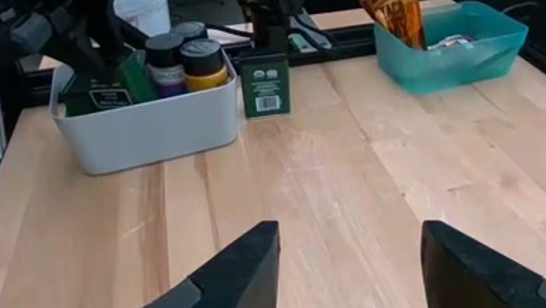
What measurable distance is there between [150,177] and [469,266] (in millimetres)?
461

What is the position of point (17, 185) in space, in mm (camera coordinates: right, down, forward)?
(-275, 35, 511)

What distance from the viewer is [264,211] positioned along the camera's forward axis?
0.454 meters

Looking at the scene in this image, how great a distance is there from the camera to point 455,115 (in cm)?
56.0

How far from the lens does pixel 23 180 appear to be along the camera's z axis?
0.519 meters

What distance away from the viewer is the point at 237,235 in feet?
1.416

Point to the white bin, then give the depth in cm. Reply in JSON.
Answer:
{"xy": [157, 125], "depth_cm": 50.3}

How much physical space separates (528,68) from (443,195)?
32.3cm

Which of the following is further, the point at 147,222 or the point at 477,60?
the point at 477,60

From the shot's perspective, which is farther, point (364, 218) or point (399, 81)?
point (399, 81)

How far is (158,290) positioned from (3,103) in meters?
0.359

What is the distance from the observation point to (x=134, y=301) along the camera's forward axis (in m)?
0.382

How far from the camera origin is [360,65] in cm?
67.7

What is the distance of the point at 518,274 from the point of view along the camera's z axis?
0.072 m

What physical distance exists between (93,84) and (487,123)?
0.456 meters

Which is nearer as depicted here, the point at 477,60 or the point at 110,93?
the point at 110,93

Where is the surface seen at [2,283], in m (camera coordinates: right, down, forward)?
(-0.233, 0.112, 0.408)

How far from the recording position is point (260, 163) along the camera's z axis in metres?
0.513
